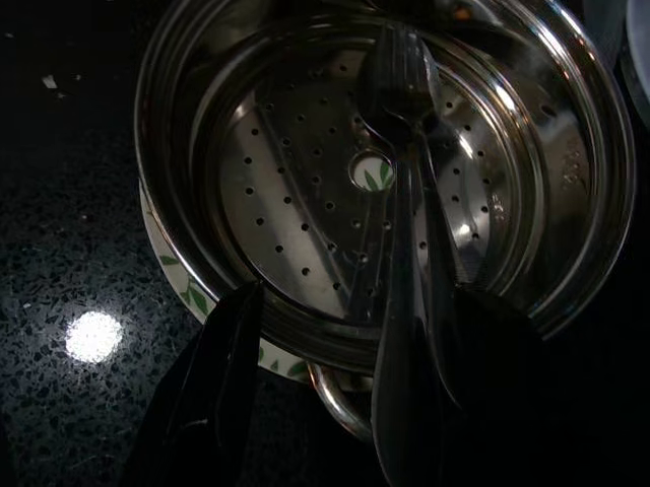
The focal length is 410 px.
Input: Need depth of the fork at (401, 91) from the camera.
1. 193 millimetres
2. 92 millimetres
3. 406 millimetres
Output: 1. 193 millimetres
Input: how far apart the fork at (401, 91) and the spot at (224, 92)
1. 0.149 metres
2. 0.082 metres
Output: 2. 0.082 metres
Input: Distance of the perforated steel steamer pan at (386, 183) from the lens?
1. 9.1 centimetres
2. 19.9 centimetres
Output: 2. 19.9 centimetres
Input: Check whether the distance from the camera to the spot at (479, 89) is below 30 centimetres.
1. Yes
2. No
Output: 1. Yes
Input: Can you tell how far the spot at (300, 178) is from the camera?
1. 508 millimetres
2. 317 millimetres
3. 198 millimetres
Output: 3. 198 millimetres
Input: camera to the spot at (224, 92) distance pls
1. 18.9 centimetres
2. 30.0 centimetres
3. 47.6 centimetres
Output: 1. 18.9 centimetres
